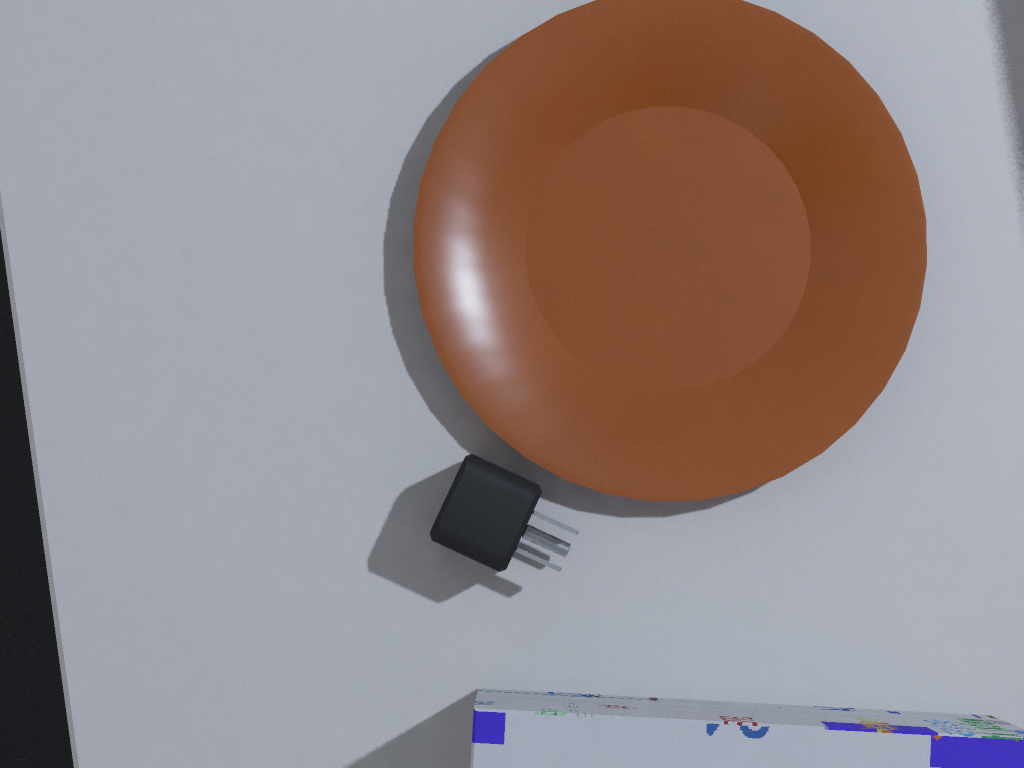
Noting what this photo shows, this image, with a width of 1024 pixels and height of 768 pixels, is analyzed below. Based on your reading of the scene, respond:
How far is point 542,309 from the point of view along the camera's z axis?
90.7cm

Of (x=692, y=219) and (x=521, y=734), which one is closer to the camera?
(x=521, y=734)

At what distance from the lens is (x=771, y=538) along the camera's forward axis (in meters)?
0.91

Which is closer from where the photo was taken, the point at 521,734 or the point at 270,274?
the point at 521,734

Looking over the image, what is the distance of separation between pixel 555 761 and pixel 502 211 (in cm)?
19.0

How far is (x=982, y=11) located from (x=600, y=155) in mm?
133

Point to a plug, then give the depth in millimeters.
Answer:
[493,516], 872 millimeters

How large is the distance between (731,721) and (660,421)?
0.407 feet

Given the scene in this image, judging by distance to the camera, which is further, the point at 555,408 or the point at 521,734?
the point at 555,408

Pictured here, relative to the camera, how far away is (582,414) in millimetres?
899

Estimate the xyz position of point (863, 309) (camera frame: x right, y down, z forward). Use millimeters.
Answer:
(112, -24, 899)

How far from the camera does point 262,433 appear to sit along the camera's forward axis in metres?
0.91

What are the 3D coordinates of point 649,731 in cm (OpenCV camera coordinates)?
(3.9, 10.0, 81.0)

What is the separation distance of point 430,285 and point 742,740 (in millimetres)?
184

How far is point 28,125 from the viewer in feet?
3.00

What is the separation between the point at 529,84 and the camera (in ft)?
2.96

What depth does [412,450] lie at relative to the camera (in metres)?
0.91

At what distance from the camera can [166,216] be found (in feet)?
3.00
